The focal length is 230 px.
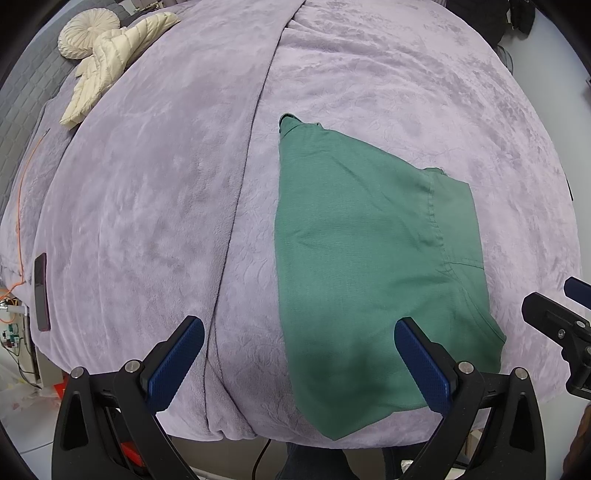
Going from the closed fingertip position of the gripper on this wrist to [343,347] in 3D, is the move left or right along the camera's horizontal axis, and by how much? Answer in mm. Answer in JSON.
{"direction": "right", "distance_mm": 41}

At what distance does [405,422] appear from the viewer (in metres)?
0.204

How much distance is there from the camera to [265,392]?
22.9 centimetres

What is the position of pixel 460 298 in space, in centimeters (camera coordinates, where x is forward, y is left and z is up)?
(18.7, -16.8, -4.8)

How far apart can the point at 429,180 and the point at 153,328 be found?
38.0 centimetres

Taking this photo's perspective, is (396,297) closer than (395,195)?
Yes

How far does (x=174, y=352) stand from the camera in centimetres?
7.6

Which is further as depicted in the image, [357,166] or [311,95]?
[311,95]

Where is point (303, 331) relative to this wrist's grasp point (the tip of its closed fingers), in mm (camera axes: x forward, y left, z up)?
(62, -6, -35)

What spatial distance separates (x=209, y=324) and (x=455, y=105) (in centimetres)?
57.3

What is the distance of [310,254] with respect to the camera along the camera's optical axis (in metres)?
0.208

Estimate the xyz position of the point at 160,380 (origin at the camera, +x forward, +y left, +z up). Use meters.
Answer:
(0.061, 0.048, -0.045)

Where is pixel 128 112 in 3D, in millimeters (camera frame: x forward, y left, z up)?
(311, 350, 290)

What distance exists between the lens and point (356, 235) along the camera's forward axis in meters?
0.213

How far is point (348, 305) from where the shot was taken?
0.194 m

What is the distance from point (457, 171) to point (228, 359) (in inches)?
17.00

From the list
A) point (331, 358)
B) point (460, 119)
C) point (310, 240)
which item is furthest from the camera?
point (460, 119)

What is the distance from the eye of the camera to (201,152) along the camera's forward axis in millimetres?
285

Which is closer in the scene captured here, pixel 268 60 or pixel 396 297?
pixel 396 297

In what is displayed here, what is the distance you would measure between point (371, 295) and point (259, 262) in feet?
0.431

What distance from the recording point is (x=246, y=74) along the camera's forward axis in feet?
1.051

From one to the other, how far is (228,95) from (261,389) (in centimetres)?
43.9

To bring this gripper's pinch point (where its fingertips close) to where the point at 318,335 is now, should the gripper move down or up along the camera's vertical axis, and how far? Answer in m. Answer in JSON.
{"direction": "down", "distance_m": 0.038}

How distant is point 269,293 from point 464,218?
26.0cm

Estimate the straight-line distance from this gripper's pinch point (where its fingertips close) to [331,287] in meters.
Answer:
0.076

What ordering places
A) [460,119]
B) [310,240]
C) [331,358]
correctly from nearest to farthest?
[331,358], [310,240], [460,119]

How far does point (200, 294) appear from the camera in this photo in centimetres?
24.0
